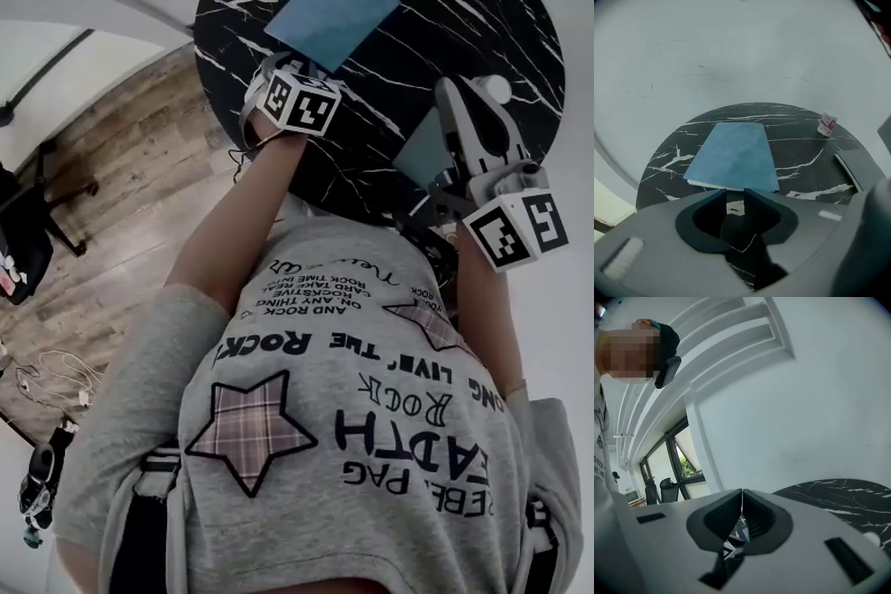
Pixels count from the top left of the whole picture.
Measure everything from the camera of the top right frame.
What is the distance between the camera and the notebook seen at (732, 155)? 18.2 cm.
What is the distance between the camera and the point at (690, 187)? 12.6 cm.
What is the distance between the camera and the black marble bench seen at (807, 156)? 17.4 cm.
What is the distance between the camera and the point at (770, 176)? 14.2 cm.
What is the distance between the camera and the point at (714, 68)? 35.6 cm.
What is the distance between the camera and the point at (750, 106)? 46.7 cm.
